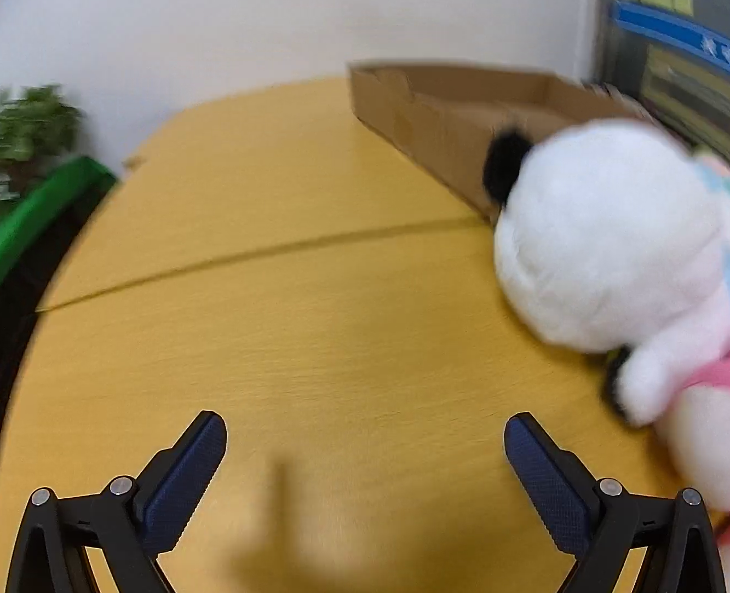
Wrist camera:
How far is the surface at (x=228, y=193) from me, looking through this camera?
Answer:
Around 13.5 inches.
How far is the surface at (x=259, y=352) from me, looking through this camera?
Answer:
Around 7.8 inches.
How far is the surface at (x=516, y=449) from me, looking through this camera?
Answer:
Around 3.9 inches.
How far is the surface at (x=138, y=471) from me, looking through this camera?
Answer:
Around 5.7 inches.
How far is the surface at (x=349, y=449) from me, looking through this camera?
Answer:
Around 6.2 inches.
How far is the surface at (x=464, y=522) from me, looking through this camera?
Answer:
Around 5.0 inches.
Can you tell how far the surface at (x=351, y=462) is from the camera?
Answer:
About 6.0 inches from the camera.
